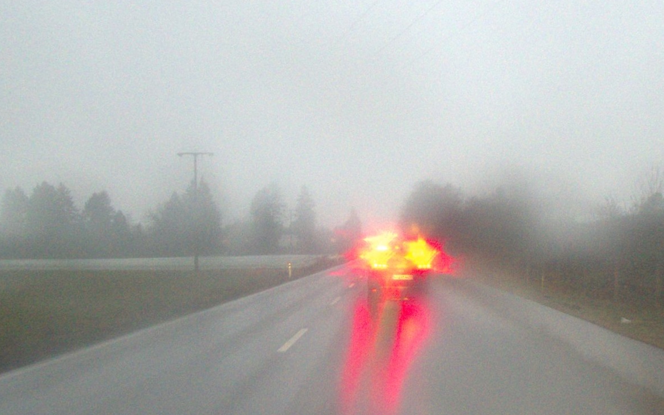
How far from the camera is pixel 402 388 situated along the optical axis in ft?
71.6

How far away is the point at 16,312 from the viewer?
43112mm

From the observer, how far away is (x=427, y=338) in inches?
865

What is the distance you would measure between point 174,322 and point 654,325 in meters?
11.3

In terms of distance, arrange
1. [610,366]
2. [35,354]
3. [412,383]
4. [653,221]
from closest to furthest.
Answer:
[610,366] < [35,354] < [412,383] < [653,221]

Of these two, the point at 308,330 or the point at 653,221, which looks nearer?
the point at 308,330

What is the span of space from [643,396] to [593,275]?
2621 cm

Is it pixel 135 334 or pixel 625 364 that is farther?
pixel 135 334

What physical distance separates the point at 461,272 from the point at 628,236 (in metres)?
22.3

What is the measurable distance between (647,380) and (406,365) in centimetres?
1144

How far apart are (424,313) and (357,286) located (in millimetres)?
1756

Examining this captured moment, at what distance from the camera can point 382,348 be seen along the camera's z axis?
72.1 feet

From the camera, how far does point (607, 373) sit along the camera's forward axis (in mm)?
12323

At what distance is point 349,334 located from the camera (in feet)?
72.2

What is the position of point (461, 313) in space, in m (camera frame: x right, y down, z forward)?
(3.11, 2.44, 21.79)

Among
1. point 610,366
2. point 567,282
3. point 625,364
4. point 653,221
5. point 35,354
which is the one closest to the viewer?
point 610,366

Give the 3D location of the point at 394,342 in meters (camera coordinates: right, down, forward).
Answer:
(1.51, 3.12, 21.98)

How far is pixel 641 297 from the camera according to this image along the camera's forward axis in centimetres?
2953

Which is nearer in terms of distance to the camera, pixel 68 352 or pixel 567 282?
pixel 68 352

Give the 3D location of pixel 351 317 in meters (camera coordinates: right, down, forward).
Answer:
(0.48, 2.52, 22.00)

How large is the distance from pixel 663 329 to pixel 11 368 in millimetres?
13267

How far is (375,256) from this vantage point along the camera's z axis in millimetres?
22136

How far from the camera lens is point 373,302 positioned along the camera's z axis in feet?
72.4
